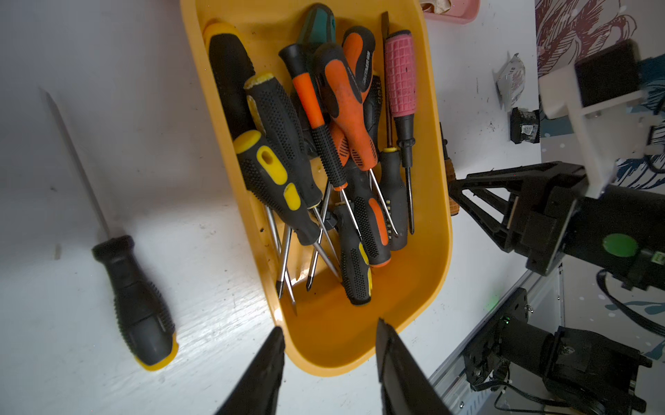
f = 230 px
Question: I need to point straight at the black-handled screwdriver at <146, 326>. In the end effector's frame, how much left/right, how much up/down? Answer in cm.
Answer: 10.3 cm to the left, 2.8 cm down

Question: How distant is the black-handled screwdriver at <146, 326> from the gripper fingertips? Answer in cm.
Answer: roughly 10.9 cm

